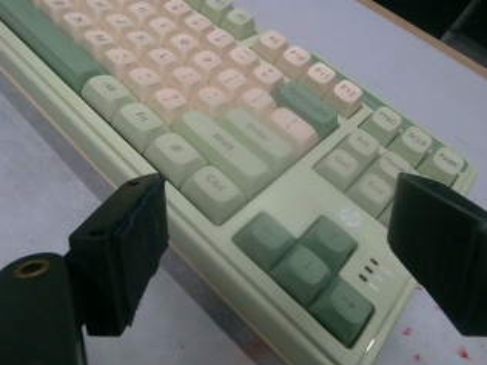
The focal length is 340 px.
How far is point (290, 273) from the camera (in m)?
0.122
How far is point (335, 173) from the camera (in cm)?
15.7
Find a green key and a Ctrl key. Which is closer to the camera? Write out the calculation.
Green key: pixel (54, 46), depth ≈ 16.3 cm
Ctrl key: pixel (208, 188), depth ≈ 13.4 cm
Depths: 13.4 < 16.3
Closer: Ctrl key
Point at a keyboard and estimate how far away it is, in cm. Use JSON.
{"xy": [176, 88], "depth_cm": 17.1}
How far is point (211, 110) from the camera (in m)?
0.164
